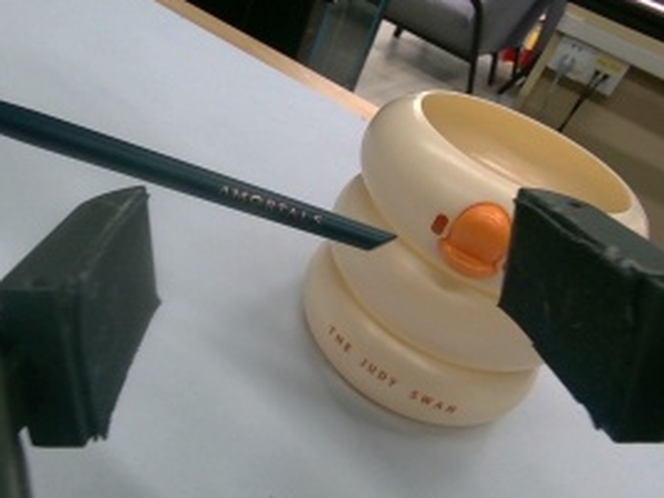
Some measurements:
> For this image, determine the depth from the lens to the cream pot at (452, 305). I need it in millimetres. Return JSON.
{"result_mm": 171}
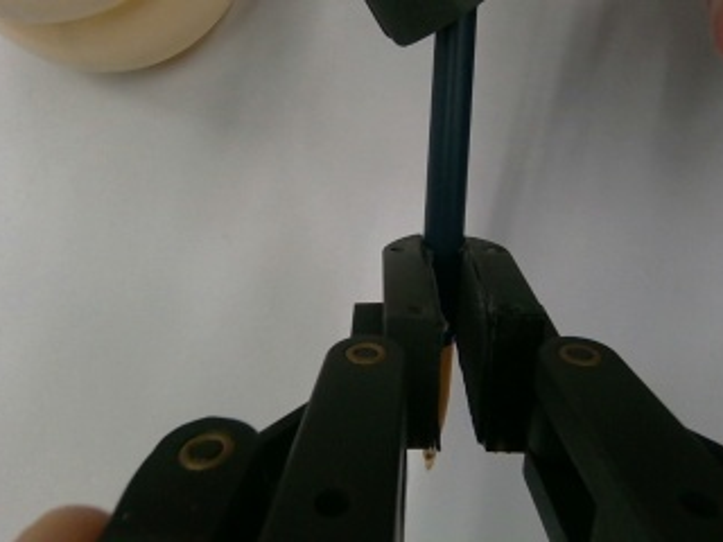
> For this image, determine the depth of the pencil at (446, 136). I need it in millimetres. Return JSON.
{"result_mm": 102}
